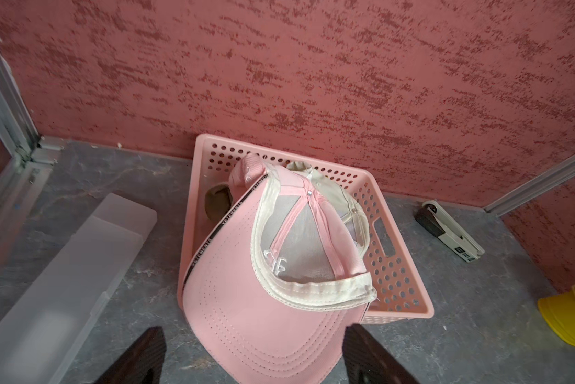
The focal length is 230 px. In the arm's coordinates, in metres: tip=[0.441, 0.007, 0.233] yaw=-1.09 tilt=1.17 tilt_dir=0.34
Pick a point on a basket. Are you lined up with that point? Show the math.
Basket: at (397, 286)
Spot straight below the gripper: (193, 380)
Gap right in the image ≈ 0.293 m
Gap up in the image ≈ 0.114 m
Image right, in the arm's axes = (cos(yaw), sin(yaw)) = (cos(-1.09), sin(-1.09)) = (0.462, -0.887)
Image up, in the arm's axes = (-sin(yaw), cos(yaw)) = (0.887, 0.462)
Move = gap right × image right + gap up × image up = 0.293 × (0.462, -0.887) + 0.114 × (0.887, 0.462) = (0.236, -0.207) m
New position = tip + move = (0.441, 0.007) + (0.236, -0.207) = (0.677, -0.200) m
Length of the move = √(0.236² + (-0.207)²) = 0.314 m
Lined up (within 0.02 m)? 0.314 ≥ 0.02, so no
